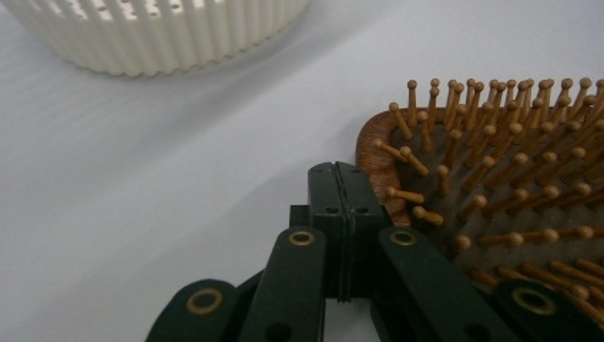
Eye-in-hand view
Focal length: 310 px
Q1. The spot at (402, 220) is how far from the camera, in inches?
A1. approximately 3.5 in

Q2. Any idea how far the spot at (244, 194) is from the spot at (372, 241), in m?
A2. approximately 0.055 m

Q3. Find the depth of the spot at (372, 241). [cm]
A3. approximately 7.3 cm

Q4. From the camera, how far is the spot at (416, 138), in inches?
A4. approximately 4.1 in

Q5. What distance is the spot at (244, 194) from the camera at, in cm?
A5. approximately 11.3 cm

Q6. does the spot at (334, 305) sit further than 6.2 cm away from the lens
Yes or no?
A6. yes

